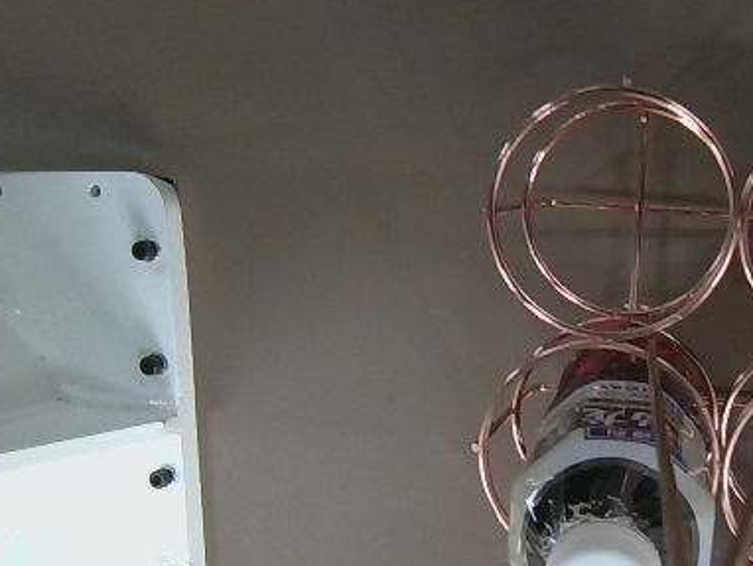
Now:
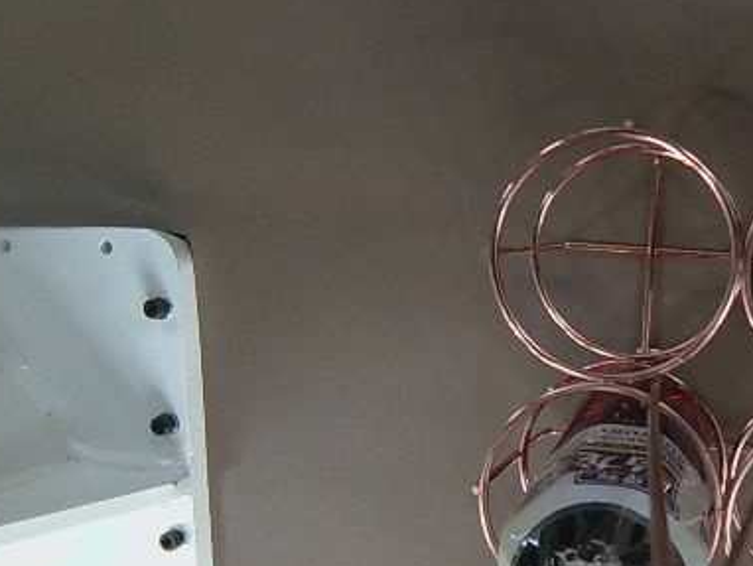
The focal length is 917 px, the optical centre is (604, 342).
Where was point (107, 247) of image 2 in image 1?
[96, 191]
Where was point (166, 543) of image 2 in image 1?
[155, 481]
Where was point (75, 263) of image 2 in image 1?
[64, 206]
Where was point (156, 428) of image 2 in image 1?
[145, 368]
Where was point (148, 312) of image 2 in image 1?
[137, 254]
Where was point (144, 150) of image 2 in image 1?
[134, 92]
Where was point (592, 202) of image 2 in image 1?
[583, 154]
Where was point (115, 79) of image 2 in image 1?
[104, 19]
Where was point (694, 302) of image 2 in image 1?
[683, 257]
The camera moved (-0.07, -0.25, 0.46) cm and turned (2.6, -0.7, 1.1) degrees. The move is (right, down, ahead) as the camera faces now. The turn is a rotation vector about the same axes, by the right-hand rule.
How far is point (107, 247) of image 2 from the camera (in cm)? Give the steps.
Same point in image 1: (96, 191)
Lens distortion: small
Without the rotation = (96, 191) rotated by (-2.6, 0.7, -1.1) degrees = (111, 244)
Disparity in x = 111 − 107 = 4 px, too small to triangulate
Depth by eye ≈ 42.0 cm
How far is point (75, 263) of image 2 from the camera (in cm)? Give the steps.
Same point in image 1: (64, 206)
Lens distortion: small
Without the rotation = (64, 206) rotated by (-2.6, 0.7, -1.1) degrees = (80, 259)
Disparity in x = 80 − 75 = 5 px, too small to triangulate
Depth by eye ≈ 41.6 cm
